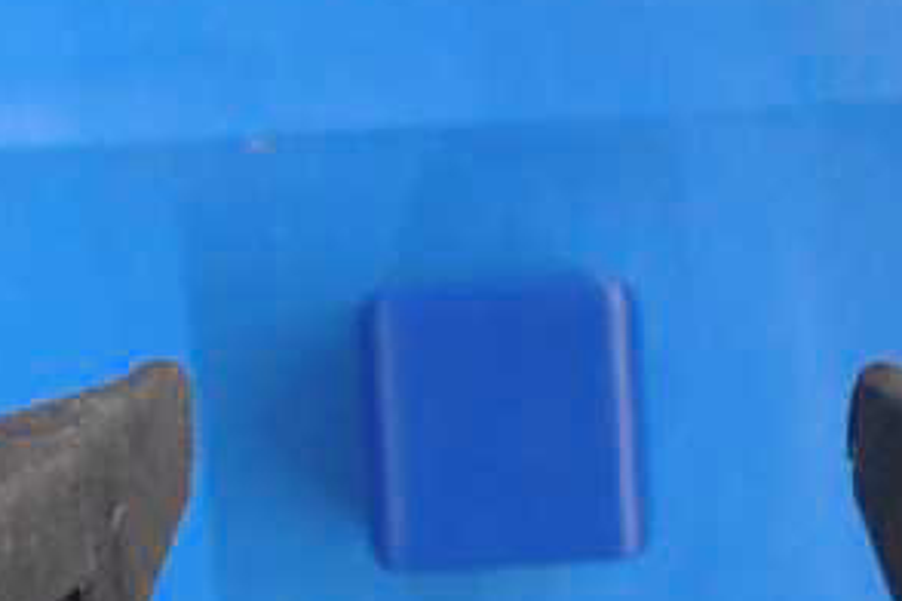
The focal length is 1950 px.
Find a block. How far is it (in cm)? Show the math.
Position in the image: (498, 418)
Endpoints: (495, 283), (511, 565)
Size in pixels = sqrt((511 - 495)^2 + (565 - 283)^2) = 282 px
Real size ≈ 4.1 cm
Depth = focal length * real size / size in pixels = 1950 * 4.1 / 282 = 28.4 cm
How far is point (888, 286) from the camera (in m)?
0.322
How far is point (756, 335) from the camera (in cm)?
32.2
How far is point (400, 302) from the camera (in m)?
0.282
